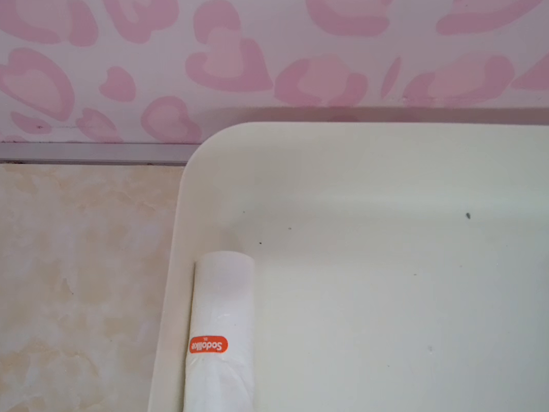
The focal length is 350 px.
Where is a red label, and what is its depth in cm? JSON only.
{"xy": [208, 342], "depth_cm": 22.1}
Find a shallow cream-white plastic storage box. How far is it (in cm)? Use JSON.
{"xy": [431, 243], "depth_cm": 27.5}
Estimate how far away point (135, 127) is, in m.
0.34
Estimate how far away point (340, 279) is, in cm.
27.1
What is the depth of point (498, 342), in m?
0.25
